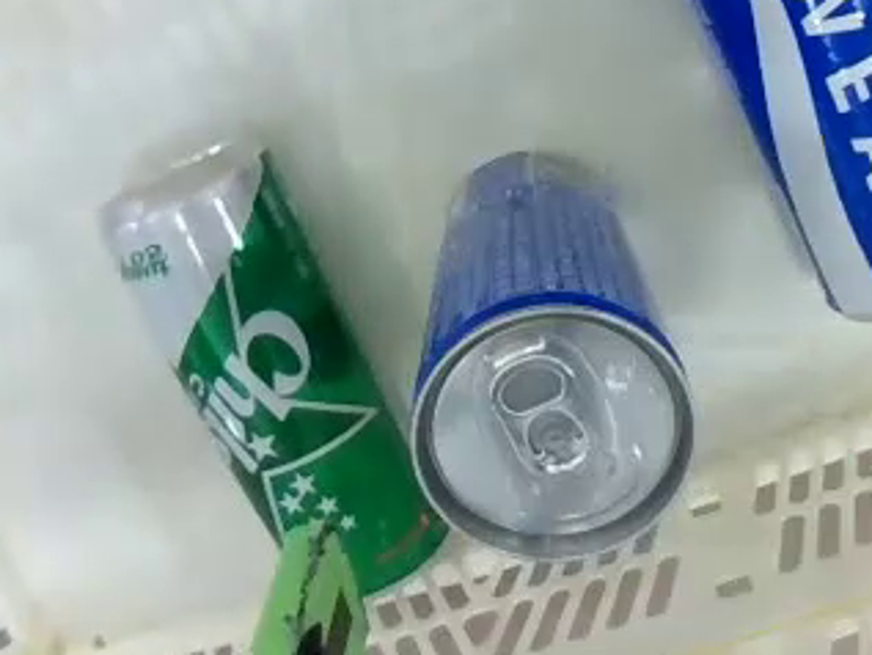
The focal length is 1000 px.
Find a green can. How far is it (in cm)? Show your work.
Position in the image: (276, 372)
Edges: (202, 417), (356, 343)
Apparent span = sqrt((356 - 202)^2 + (417 - 343)^2) = 171 px
Actual span: about 4.8 cm
Depth = focal length * actual span / apparent span = 1000 * 4.8 / 171 = 28.1 cm
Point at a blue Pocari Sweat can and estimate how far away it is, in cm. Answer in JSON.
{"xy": [834, 67], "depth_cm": 23.9}
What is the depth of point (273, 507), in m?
0.271
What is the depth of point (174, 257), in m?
0.247
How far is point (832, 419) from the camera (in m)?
0.326
